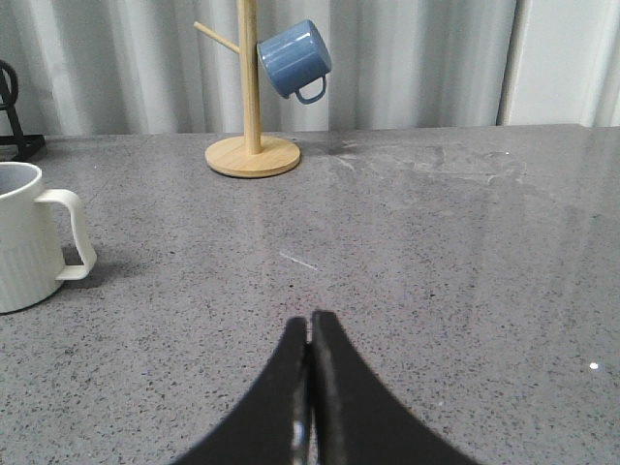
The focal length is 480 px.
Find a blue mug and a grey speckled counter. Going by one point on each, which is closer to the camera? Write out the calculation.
Blue mug: at (296, 60), depth ≈ 54.0 cm
Grey speckled counter: at (437, 271), depth ≈ 40.9 cm
Comparison: 40.9 < 54.0
Answer: grey speckled counter
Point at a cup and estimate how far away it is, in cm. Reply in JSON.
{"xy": [23, 238], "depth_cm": 35.2}
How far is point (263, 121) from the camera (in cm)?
77.1
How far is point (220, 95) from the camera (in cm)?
74.2
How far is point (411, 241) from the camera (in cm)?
45.4
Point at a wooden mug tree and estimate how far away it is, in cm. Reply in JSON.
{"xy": [251, 106], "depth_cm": 59.9}
